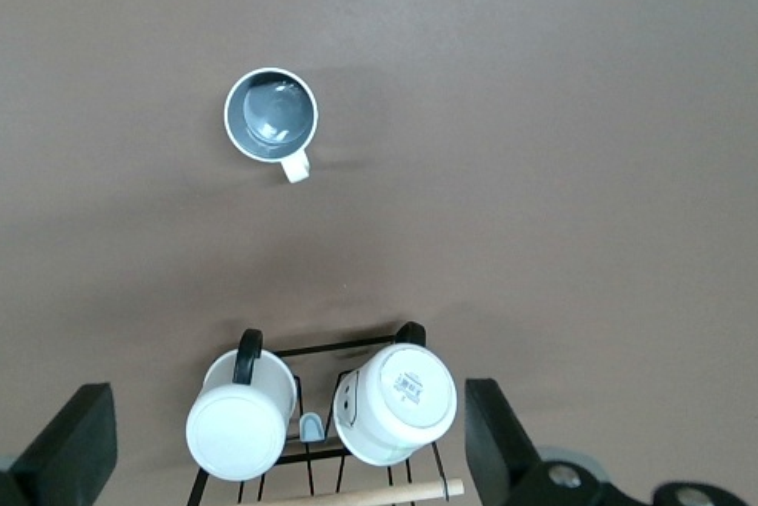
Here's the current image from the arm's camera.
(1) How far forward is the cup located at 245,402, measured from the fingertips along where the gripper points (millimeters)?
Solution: Around 330 mm
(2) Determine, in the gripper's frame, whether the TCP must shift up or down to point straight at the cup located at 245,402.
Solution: Down
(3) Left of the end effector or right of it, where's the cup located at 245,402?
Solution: Left
